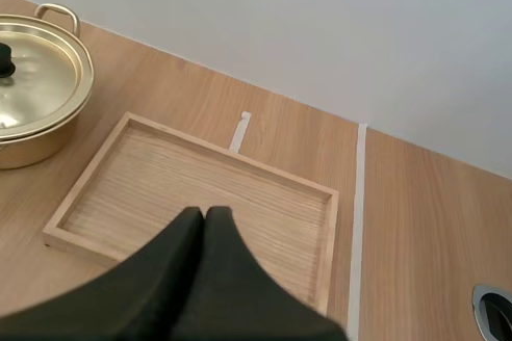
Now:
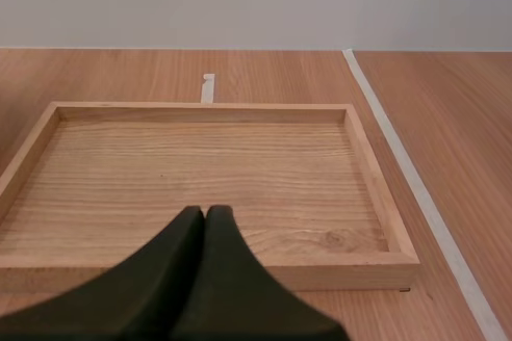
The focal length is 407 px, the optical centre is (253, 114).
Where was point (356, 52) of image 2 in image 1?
[369, 130]
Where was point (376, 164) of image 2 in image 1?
[331, 252]
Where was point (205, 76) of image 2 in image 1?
[243, 114]
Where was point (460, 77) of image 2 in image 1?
[439, 185]
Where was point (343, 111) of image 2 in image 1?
[330, 195]
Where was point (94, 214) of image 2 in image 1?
[136, 218]
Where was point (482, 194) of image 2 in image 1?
[396, 295]
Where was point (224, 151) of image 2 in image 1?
[234, 196]
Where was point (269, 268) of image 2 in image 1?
hidden
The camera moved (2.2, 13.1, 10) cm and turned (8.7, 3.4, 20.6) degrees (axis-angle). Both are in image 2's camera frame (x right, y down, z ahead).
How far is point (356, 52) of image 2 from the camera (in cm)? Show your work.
In image 1: (369, 130)
Lens distortion: small
Without the rotation = (369, 130) rotated by (-8.7, -3.4, -20.6) degrees = (354, 153)
Shift in y = 153 - 52 = 101 px
Pixels from centre = 153 - 114 = 39 px
Depth = (focal length × move down - pixels from centre × move ahead) / shift = (407 × 13.1 - 39 × 10) / 101 = (5331.7 - 390) / 101 = 4941.7 / 101 = 48.9 cm
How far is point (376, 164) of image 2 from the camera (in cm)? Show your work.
In image 1: (331, 252)
Lens distortion: small
Without the rotation = (331, 252) rotated by (-8.7, -3.4, -20.6) degrees = (367, 287)
Shift in y = 287 - 164 = 123 px
Pixels from centre = 287 - 114 = 173 px
Depth = (focal length × move down - pixels from centre × move ahead) / shift = (407 × 13.1 - 173 × 10) / 123 = (5331.7 - 1730) / 123 = 3601.7 / 123 = 29.3 cm
